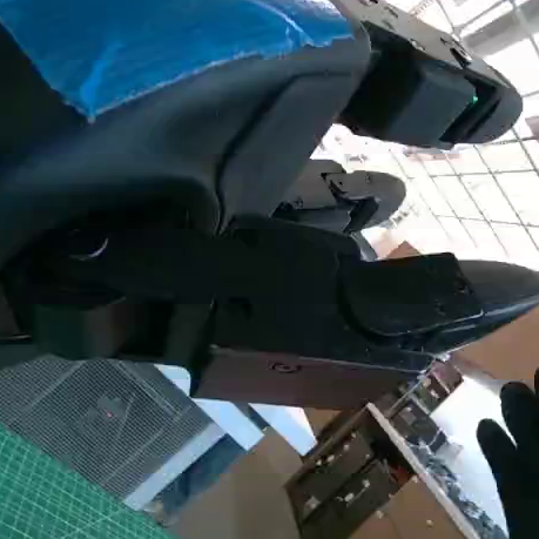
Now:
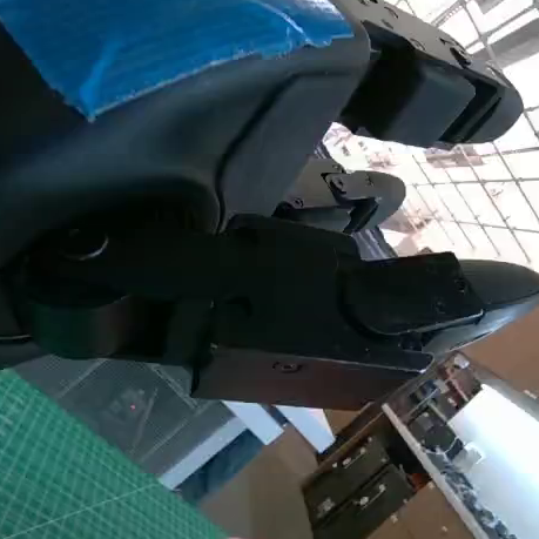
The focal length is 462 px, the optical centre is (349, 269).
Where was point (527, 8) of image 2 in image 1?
[500, 1]
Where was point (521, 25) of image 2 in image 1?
[494, 18]
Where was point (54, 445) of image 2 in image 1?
[11, 472]
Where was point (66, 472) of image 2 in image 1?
[25, 502]
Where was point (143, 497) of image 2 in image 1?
[114, 520]
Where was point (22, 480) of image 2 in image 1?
out of view
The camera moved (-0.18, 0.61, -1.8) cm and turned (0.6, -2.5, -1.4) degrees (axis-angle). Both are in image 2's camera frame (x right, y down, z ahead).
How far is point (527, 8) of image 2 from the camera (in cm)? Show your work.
In image 1: (500, 1)
Lens distortion: small
Corrected for the turn = (500, 1) rotated by (-0.6, 2.5, 1.4) degrees = (528, 7)
Disparity in x = 528 − 527 = 1 px, too small to triangulate
Depth by eye ≈ 229.4 cm
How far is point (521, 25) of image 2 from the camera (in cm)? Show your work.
In image 1: (494, 18)
Lens distortion: small
Corrected for the turn = (494, 18) rotated by (-0.6, 2.5, 1.4) degrees = (522, 24)
Disparity in x = 522 − 521 = 1 px, too small to triangulate
Depth by eye ≈ 251.2 cm
